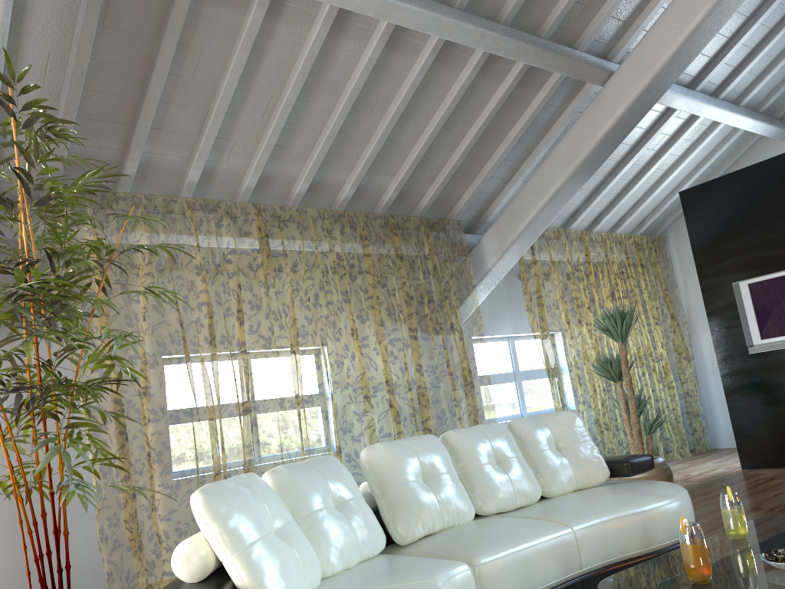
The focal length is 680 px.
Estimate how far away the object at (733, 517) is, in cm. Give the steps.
Opposite edges: (727, 486), (739, 541)
Physical size ≈ 19.9 cm
Size in pixels = √((739 - 727)² + (541 - 486)²) = 56 px
Distance from the camera = focal length · physical size / size in pixels = 680 · 19.9 / 56 = 241.6 cm
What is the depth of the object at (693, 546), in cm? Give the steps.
Opposite edges: (684, 516), (701, 584)
Physical size ≈ 20.4 cm
Size in pixels = √((701 - 684)² + (584 - 516)²) = 70 px
Distance from the camera = focal length · physical size / size in pixels = 680 · 20.4 / 70 = 198.2 cm
